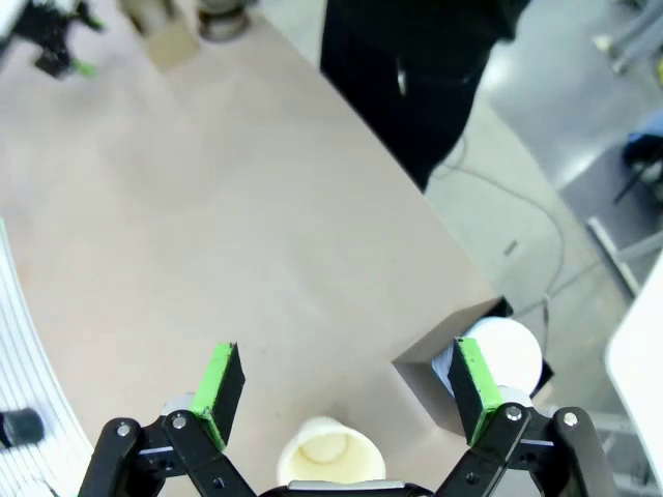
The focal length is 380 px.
The point at column 135, row 376 is at a depth of 0.44 m.
The real-world distance between the point at column 361, row 354 and the point at column 493, row 81 is approximately 1.91 m.
The camera is separated from the point at column 288, row 171 by 0.53 m.
In this image, the depth of the point at column 493, row 81 is roughly 1.79 m.
The actual distance between the point at column 535, row 16 and the point at column 327, row 410 is close to 2.91 m.
The point at column 535, row 16 sits 2.05 m from the camera.
